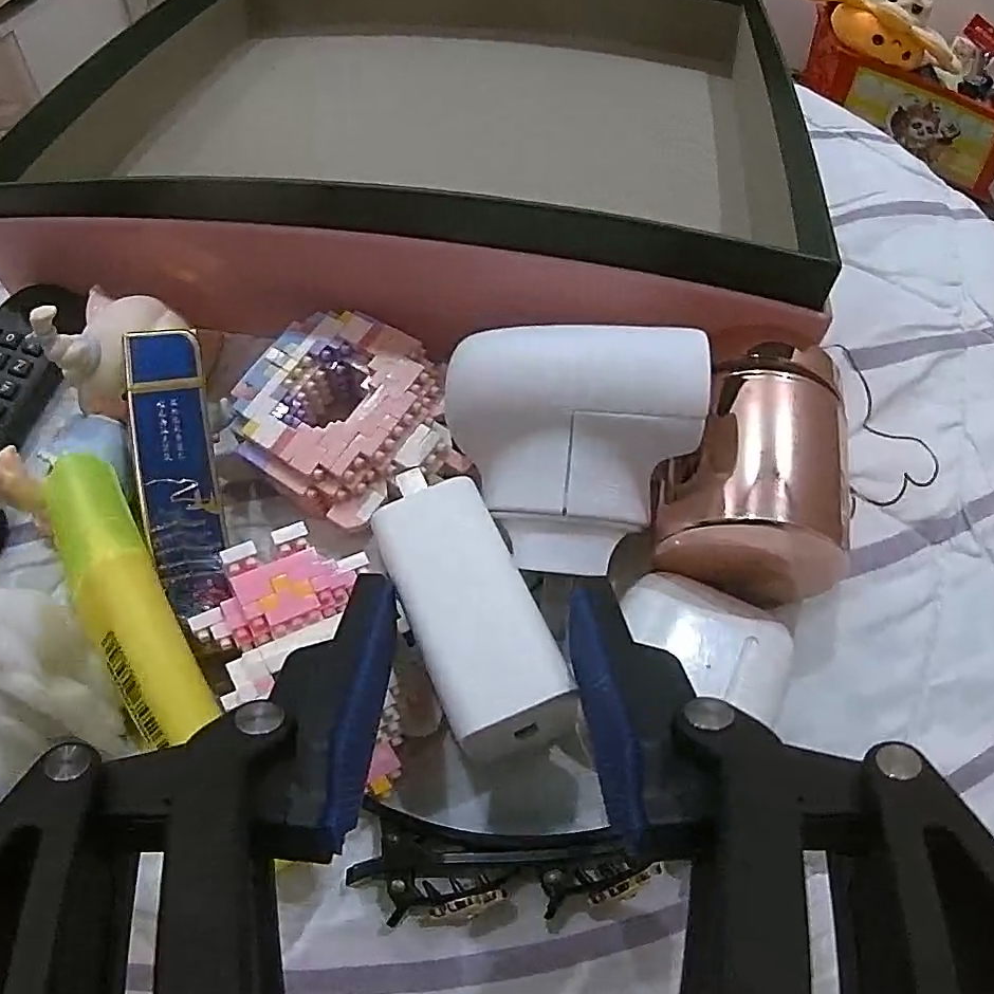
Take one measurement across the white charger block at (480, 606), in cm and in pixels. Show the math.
Real size ~ 2.2 cm
Edge pixels: (415, 634), (526, 588)
Apparent size = sqrt((526 - 415)**2 + (634 - 588)**2) = 120 px
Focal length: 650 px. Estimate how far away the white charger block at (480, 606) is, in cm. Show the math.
Distance = focal length * real size / apparent size = 650 * 2.2 / 120 = 11.9 cm
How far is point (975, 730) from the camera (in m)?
0.121
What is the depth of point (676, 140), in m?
0.247
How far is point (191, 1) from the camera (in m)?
0.261
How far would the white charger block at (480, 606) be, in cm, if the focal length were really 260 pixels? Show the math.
Distance = focal length * real size / apparent size = 260 * 2.2 / 120 = 4.8 cm
